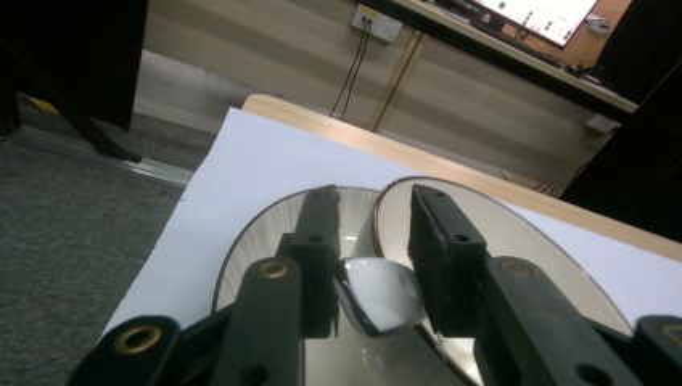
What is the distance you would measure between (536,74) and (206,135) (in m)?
1.154

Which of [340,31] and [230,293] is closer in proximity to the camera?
[230,293]

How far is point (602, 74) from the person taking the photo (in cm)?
170.9

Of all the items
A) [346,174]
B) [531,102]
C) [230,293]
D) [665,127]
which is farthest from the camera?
[531,102]

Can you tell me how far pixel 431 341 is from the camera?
7.9 cm

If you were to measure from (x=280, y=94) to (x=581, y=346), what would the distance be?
137.9cm

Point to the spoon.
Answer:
(377, 295)

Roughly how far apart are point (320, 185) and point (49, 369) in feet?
2.446

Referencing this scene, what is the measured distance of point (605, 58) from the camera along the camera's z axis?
5.698 ft

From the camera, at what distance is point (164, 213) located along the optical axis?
1021 mm

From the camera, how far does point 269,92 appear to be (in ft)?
4.385

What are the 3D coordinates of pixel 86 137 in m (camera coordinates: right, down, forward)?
(-0.754, -0.165, 1.023)

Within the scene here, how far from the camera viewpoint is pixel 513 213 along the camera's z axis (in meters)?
0.177

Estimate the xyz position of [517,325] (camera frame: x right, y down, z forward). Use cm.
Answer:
(2.8, 2.1, 5.6)

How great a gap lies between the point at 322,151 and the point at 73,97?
1068 millimetres

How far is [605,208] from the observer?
51.98 inches

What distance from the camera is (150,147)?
118.4 centimetres
